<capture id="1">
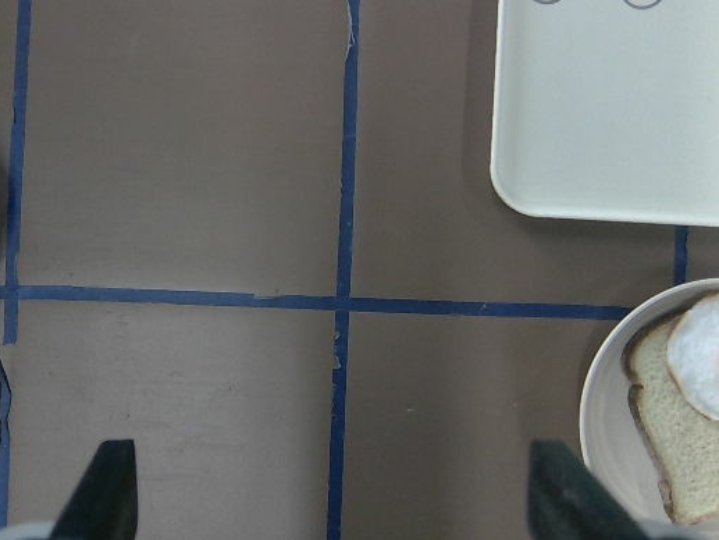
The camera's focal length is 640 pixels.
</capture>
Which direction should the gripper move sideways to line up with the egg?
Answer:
right
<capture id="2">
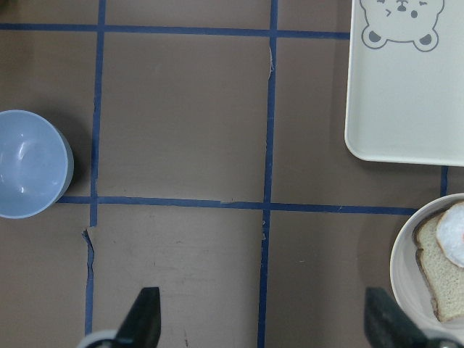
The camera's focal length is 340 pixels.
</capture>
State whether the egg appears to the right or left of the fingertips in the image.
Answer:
right
